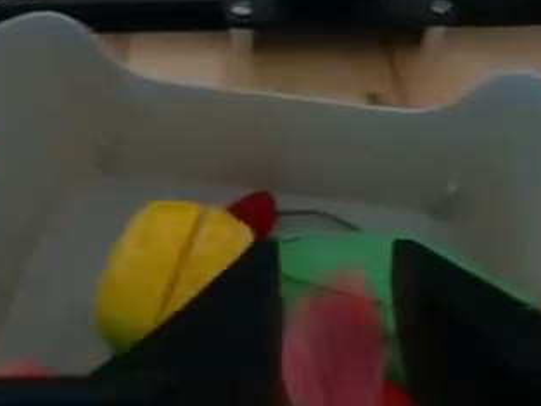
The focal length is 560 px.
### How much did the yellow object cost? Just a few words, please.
Can't tell from the photo.

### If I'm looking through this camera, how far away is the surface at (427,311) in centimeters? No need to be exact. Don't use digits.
Nine centimetres

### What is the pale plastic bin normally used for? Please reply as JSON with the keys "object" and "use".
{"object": "pale plastic bin", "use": "holding or storing things"}

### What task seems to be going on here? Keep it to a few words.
Picking up or placing colorful toy-like items.

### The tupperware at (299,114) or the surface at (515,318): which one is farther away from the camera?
The tupperware at (299,114)

